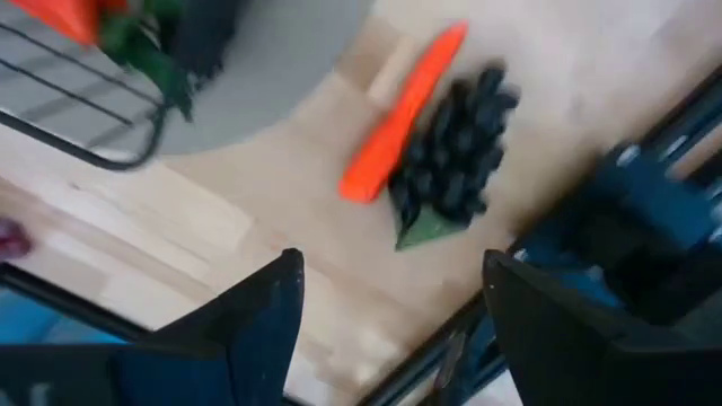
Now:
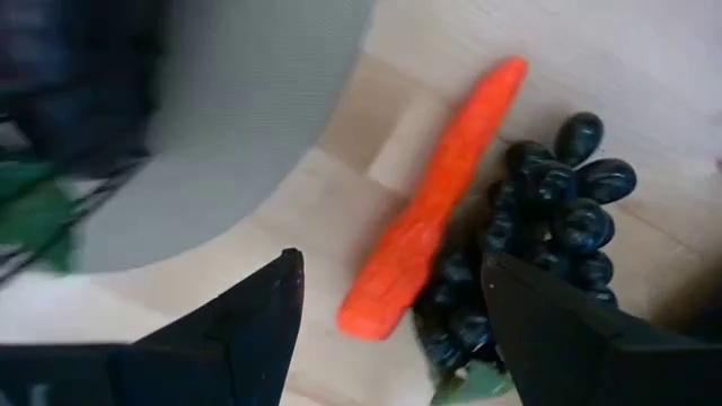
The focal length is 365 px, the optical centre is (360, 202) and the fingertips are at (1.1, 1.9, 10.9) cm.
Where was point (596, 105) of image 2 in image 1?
[507, 58]
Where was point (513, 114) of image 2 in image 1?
[458, 59]
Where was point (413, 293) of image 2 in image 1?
[388, 172]
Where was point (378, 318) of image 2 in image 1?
[365, 188]
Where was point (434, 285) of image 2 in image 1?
[403, 165]
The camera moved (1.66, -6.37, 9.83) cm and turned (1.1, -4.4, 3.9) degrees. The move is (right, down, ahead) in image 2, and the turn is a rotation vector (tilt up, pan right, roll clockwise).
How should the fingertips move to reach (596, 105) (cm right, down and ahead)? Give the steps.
Match in image 1: (507, 58)
Lens distortion: small
Without the rotation = (507, 58) rotated by (-1.1, 4.4, -3.9) degrees = (529, 50)
Parallax in x = 529 - 596 = -67 px
Pixels from centre = 529 - 360 = 169 px
Depth = (focal length * move right - pixels from centre * move ahead) / parallax = (365 * 1.66 - 169 * 9.83) / (-67) = (605.9 - 1661.27) / (-67) = -1055.37 / (-67) = 15.8 cm
Right of the camera ~ 10.4 cm
Down from the camera ~ -4.2 cm
Offset = (right, down, depth) - fingertips = (10.4, -4.2, 15.8) - (1.1, 1.9, 10.9) = (9.3, -6.1, 4.9) cm
Is that point where the fingertips would close? no
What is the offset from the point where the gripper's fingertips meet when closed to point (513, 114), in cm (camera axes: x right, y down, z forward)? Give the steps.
Match in image 1: (458, 59)
Lens distortion: small
Without the rotation = (458, 59) rotated by (-1.1, 4.4, -3.9) degrees = (478, 56)
Parallax in y = 56 - 114 = -58 px
Pixels from centre = 56 - 202 = -146 px
Depth = (focal length * move down - pixels from centre * move ahead) / parallax = (365 * (-6.37) - (-146) * 9.83) / (-58) = (-2325.05 - (-1435.18)) / (-58) = -889.87 / (-58) = 15.3 cm
Right of the camera = (x - centre x) * depth / focal length = (513 - 360) * 15.3 / 365 = 6.4 cm
Down from the camera = (y - centre y) * depth / focal length = (114 - 202) * 15.3 / 365 = -3.7 cm
Offset = (right, down, depth) - fingertips = (6.4, -3.7, 15.3) - (1.1, 1.9, 10.9) = (5.3, -5.6, 4.4) cm
Is that point where the fingertips would close? no
